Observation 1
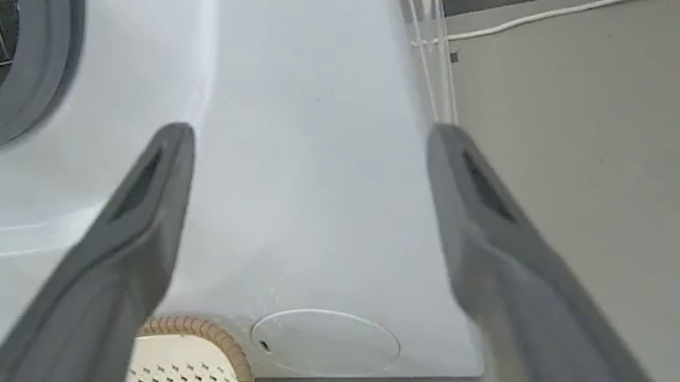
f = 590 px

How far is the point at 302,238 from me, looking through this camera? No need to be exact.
36 centimeters.
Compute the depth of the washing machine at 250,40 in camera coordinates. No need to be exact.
25 centimeters.
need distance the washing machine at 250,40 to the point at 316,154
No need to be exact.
8 centimeters.
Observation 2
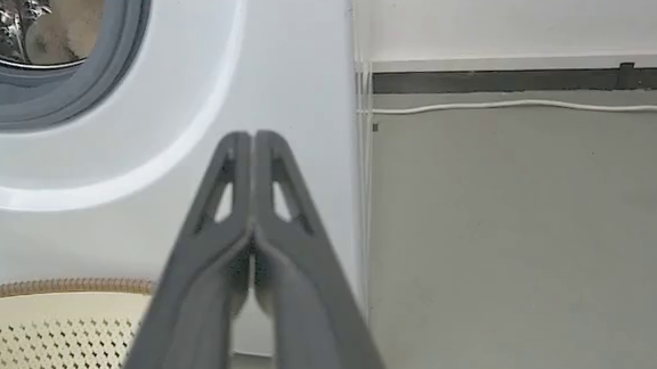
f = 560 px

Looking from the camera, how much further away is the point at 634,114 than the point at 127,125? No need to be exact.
48 centimeters.
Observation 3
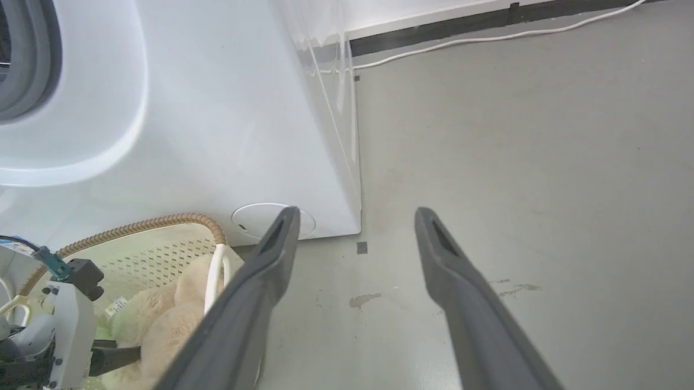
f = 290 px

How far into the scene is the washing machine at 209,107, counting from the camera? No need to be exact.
24 centimeters.
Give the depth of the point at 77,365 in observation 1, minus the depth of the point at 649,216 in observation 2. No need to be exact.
-71 centimeters.
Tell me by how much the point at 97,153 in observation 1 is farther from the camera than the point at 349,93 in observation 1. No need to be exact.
8 centimeters.
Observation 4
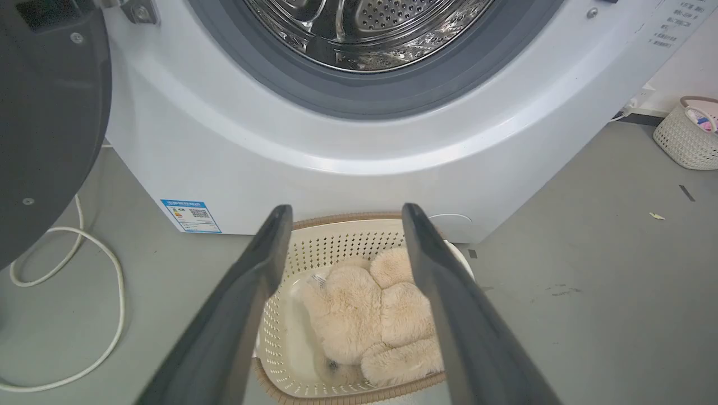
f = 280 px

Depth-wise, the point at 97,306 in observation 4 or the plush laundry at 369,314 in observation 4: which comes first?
The plush laundry at 369,314 in observation 4.
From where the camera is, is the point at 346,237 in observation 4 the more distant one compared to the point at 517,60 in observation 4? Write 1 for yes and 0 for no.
1
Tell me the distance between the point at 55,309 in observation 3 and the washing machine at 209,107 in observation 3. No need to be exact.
24 centimeters.
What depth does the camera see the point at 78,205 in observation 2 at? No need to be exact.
48 centimeters.
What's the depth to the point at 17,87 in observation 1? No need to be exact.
31 centimeters.
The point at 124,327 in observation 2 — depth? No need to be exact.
56 centimeters.
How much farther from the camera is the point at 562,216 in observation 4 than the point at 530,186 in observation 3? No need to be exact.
23 centimeters.
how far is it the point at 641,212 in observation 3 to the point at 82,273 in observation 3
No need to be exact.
71 centimeters.
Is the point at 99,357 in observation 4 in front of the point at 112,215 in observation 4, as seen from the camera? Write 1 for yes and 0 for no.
1
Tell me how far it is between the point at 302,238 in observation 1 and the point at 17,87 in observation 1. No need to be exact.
18 centimeters.
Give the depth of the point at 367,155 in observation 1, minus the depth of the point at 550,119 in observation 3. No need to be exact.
-22 centimeters.
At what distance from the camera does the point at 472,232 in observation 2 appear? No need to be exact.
77 centimeters.
